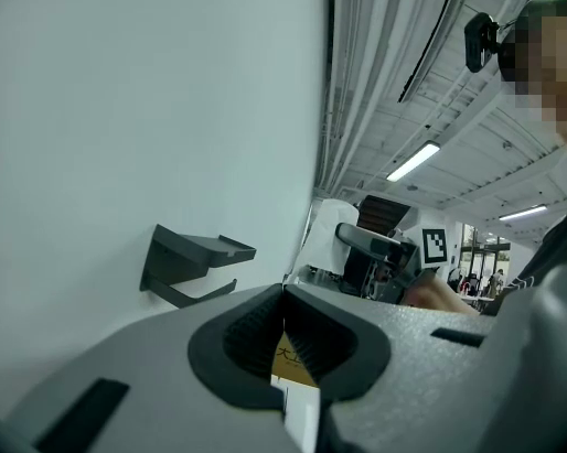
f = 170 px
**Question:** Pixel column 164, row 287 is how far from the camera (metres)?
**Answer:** 0.185

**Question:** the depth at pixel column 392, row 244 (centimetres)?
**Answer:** 21.9

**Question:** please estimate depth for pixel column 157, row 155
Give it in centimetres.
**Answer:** 15.3

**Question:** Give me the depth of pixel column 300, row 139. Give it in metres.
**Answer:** 0.915

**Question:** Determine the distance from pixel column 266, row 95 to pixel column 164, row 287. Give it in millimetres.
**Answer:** 458

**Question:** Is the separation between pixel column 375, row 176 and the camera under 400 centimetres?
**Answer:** Yes

